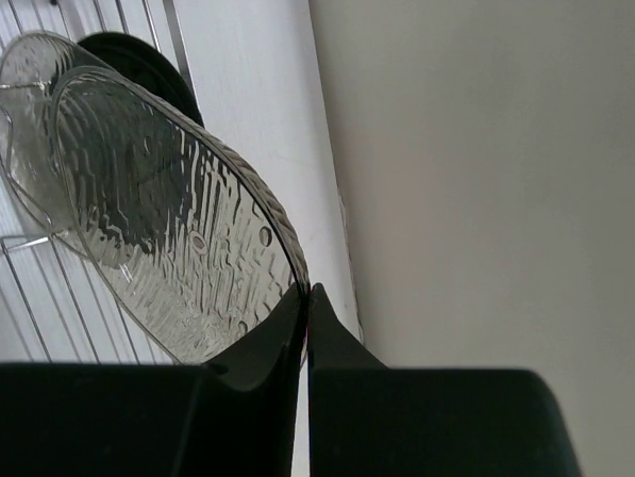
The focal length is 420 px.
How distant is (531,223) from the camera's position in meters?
0.44

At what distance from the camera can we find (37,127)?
29.8cm

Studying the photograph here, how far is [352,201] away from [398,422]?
0.58 metres

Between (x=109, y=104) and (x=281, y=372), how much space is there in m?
0.15

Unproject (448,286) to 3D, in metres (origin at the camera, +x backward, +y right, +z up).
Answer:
(-0.543, 0.172, -0.064)

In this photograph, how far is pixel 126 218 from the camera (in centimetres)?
18.8

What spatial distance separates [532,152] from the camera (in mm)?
412

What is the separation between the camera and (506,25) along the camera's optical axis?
387 mm

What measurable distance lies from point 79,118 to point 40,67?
0.16 m

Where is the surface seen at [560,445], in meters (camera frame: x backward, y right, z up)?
(-0.029, 0.018, -0.015)

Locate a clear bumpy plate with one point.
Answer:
[154, 185]

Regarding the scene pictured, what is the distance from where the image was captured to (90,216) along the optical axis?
0.20 m

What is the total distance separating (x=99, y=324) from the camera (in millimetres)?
374

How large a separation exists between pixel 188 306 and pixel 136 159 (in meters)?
0.07

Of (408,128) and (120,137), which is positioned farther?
(408,128)

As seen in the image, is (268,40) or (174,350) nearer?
(174,350)

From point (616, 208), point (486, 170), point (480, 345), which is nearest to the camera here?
point (616, 208)

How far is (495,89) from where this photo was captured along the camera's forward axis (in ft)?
1.36
